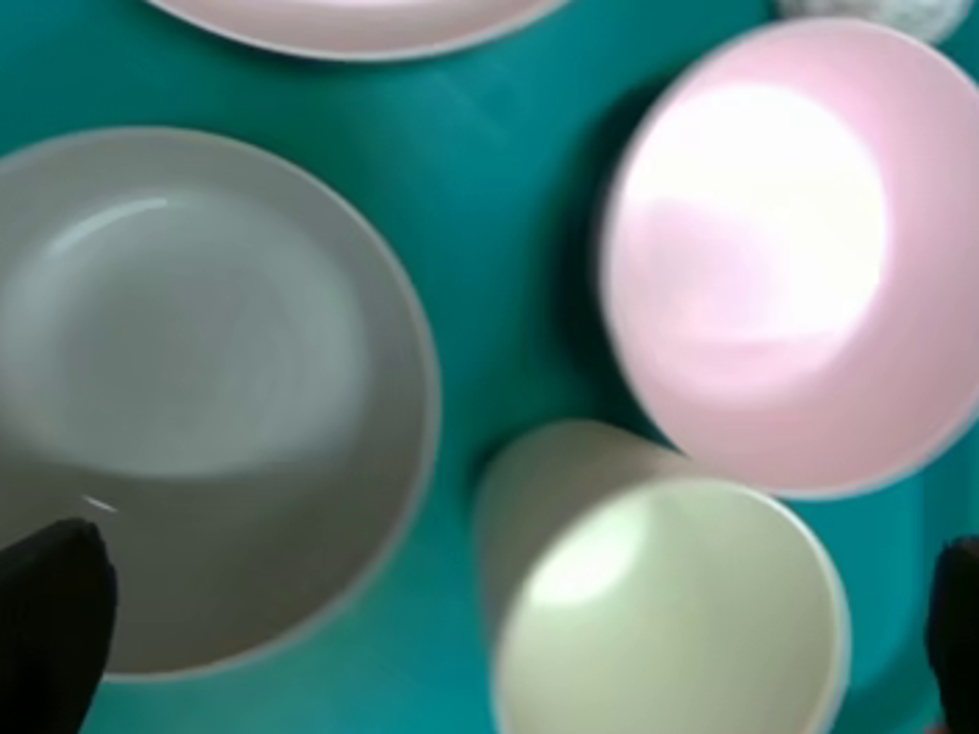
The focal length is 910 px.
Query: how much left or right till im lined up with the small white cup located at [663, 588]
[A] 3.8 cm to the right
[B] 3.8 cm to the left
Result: [A]
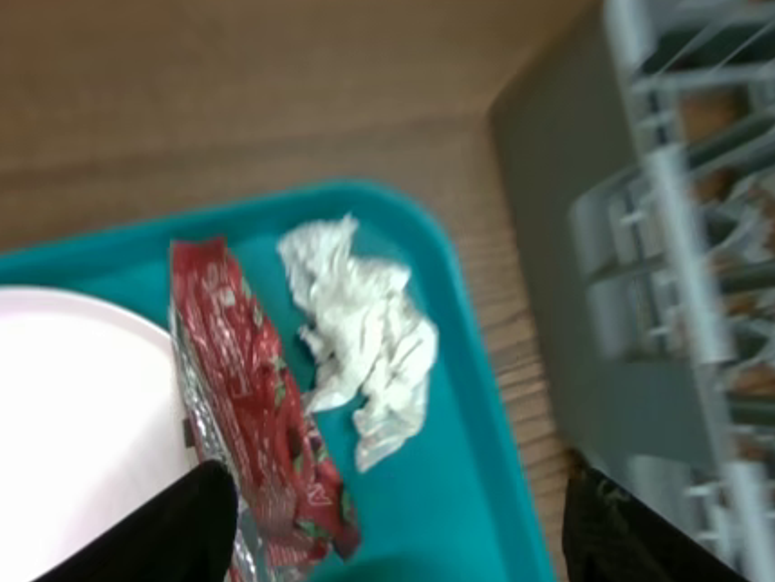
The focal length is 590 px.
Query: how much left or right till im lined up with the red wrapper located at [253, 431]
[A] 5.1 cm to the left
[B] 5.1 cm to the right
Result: [A]
